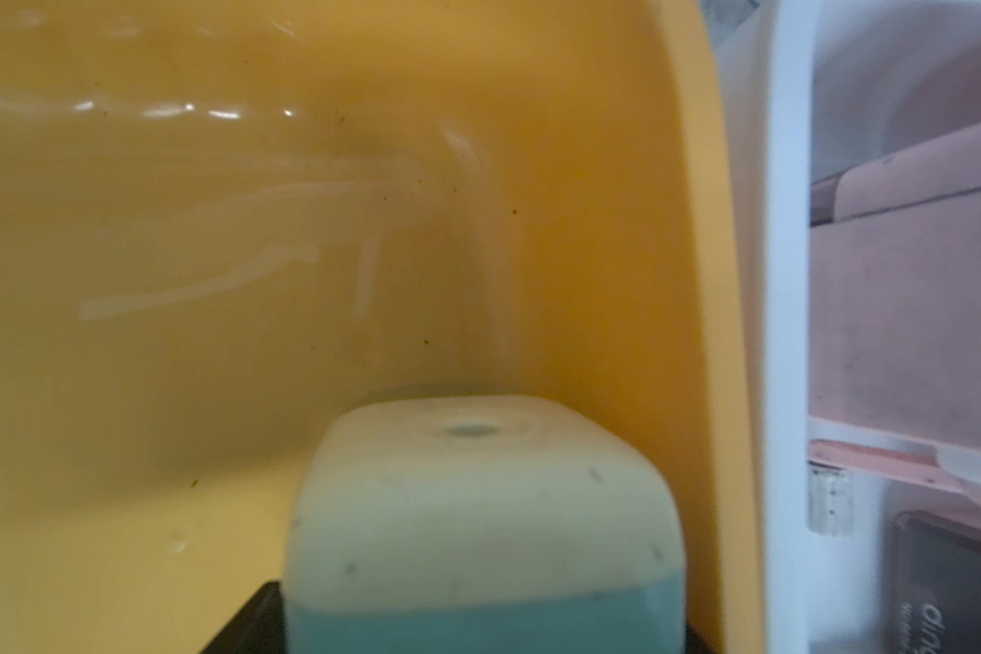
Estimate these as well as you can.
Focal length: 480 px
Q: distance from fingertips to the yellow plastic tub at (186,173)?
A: about 0.111 metres
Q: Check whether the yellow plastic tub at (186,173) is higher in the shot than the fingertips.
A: yes
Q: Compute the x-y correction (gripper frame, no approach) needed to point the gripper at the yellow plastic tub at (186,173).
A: 0.065 metres to the left, 0.067 metres up
